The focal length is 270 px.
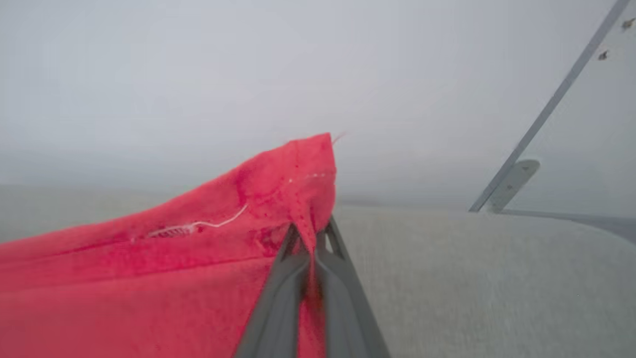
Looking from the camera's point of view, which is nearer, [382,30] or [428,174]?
[382,30]

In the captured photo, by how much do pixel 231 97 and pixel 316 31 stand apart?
0.397 feet

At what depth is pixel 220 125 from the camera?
33.7 cm

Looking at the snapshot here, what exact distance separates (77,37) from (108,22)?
4.6 cm

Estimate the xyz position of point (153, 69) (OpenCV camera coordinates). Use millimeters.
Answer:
(-179, -119, 282)

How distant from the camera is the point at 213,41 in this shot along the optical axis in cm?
26.1

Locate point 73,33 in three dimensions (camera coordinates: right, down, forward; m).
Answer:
(-0.253, -0.150, 0.256)

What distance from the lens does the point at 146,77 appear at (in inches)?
11.38

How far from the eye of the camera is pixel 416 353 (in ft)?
0.743

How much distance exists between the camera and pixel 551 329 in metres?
0.241

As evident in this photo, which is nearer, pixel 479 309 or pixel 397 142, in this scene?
pixel 479 309

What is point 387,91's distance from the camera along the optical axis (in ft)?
0.976

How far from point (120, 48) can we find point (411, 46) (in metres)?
0.297

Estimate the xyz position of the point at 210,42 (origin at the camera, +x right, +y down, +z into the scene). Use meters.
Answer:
(-0.108, -0.136, 0.262)

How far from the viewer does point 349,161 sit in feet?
1.230

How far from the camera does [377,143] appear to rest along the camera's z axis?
0.352m

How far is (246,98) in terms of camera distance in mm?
307

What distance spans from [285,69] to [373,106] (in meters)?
0.107

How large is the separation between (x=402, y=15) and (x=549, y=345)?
0.312 m

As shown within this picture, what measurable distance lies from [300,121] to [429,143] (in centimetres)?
16.5
